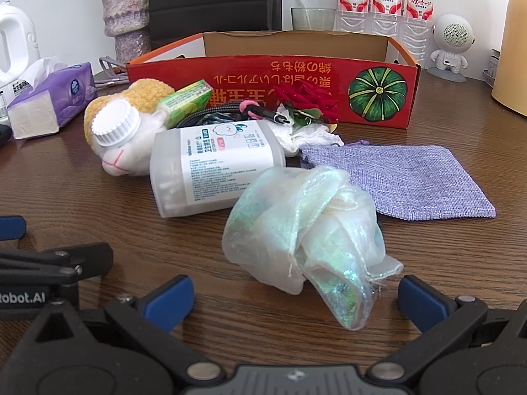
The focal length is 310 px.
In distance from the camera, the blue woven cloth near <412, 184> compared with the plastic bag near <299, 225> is farther.
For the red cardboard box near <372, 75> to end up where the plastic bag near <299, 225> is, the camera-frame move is 7.1 cm left, 13.1 cm down and 16.6 cm back.
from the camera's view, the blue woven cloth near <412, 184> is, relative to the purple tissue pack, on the right.
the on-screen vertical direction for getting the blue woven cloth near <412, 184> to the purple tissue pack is up
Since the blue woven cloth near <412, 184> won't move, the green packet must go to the right in the image to meet it.
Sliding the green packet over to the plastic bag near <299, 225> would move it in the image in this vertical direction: down.
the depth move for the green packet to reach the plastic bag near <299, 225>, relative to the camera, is closer
